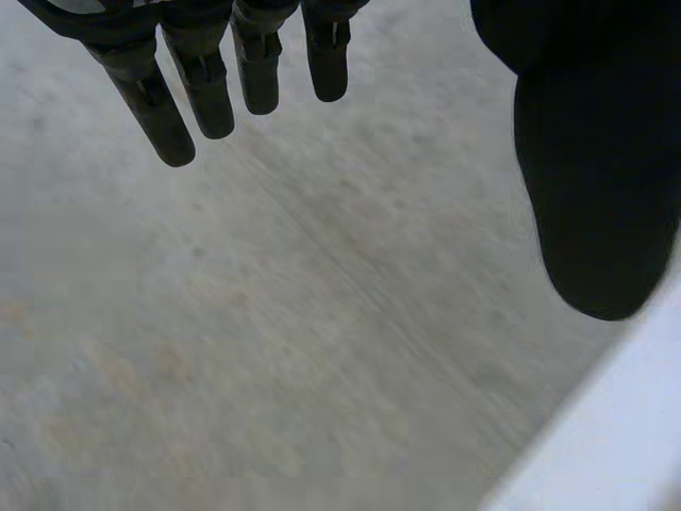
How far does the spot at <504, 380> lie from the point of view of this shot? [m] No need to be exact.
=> Depth: 0.55 meters.
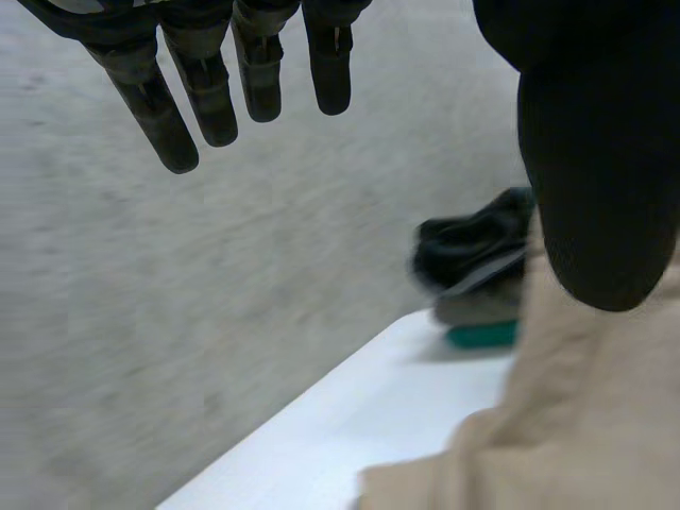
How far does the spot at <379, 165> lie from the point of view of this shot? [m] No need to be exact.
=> Depth: 0.96 meters.
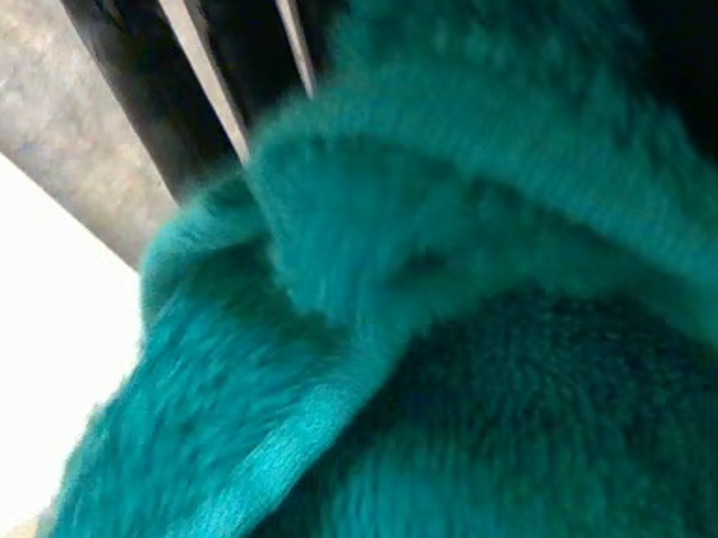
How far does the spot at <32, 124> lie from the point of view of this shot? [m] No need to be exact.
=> Depth: 0.55 meters.
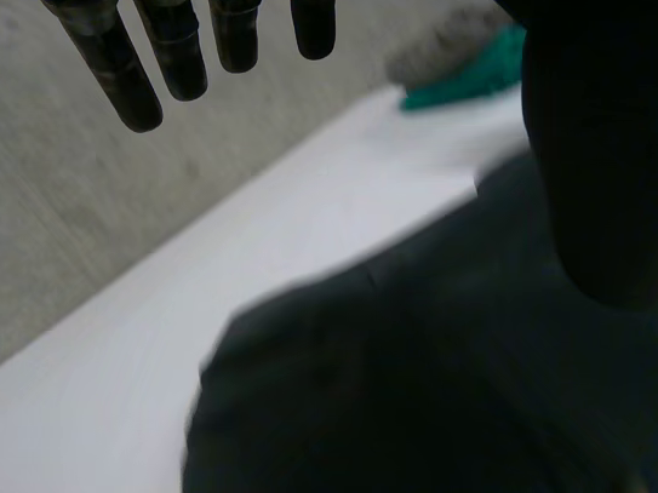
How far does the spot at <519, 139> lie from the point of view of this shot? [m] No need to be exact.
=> Depth: 0.47 meters.
